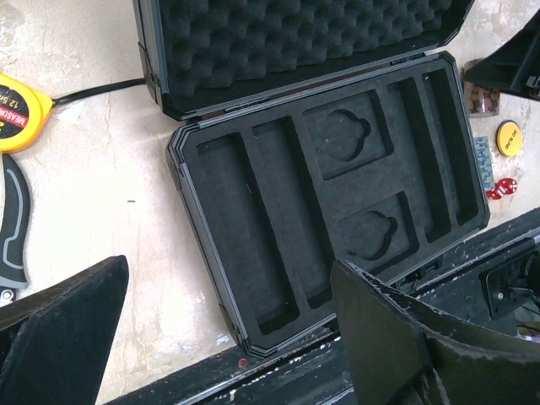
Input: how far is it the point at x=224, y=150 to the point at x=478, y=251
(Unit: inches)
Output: approximately 16.1in
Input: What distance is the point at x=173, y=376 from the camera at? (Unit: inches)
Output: approximately 13.3in
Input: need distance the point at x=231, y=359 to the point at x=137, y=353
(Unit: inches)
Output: approximately 3.7in
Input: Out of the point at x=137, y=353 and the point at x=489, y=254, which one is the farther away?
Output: the point at x=489, y=254
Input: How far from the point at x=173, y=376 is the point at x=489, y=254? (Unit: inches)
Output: approximately 18.1in
